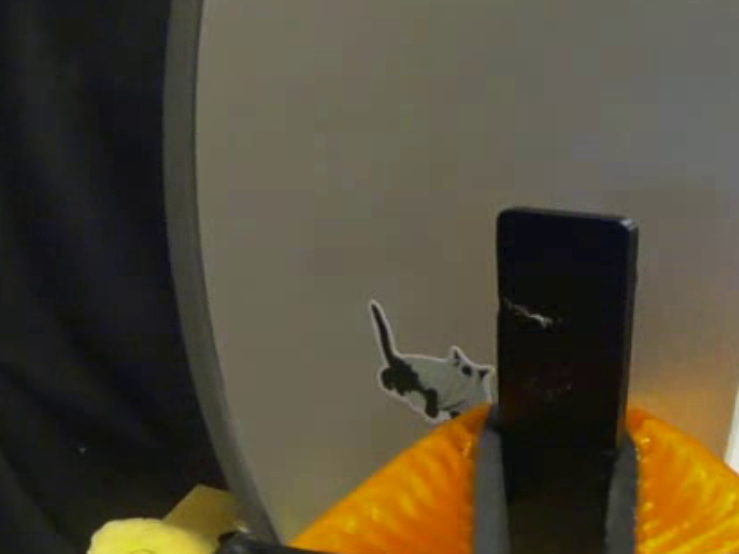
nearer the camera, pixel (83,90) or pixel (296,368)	pixel (296,368)
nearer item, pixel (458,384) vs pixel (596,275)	pixel (596,275)
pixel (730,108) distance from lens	125 mm
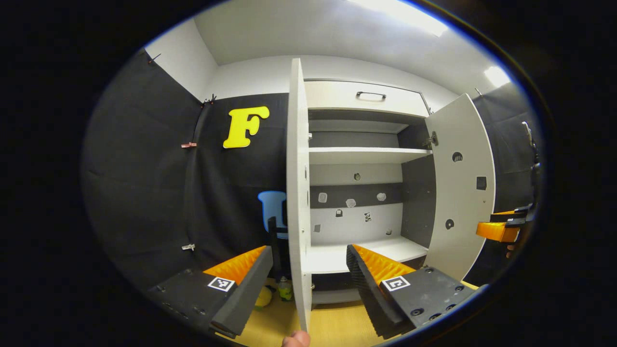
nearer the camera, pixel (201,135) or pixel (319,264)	pixel (319,264)
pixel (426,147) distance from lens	475 mm
